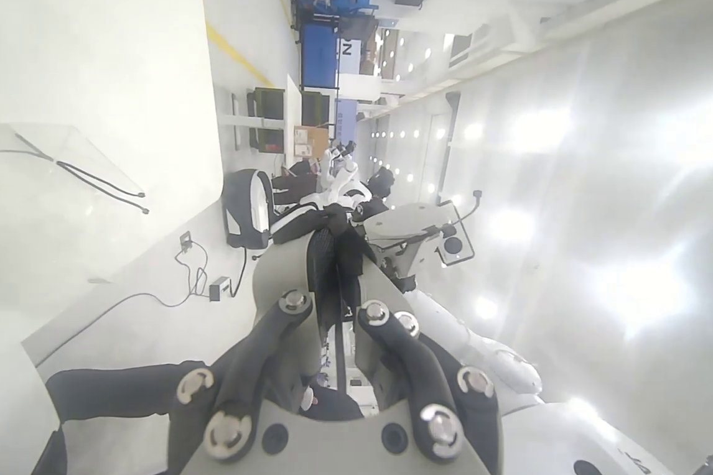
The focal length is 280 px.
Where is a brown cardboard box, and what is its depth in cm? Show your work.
Location: (312, 141)
Endpoints: (312, 127), (312, 158)
Apparent span = 158 - 127 = 31 px
Actual span ~ 23.0 cm
Depth = focal length * actual span / apparent span = 280 * 23.0 / 31 = 207.7 cm
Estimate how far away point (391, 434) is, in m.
0.061
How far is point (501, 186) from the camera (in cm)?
470.7
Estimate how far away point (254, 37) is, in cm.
291.5
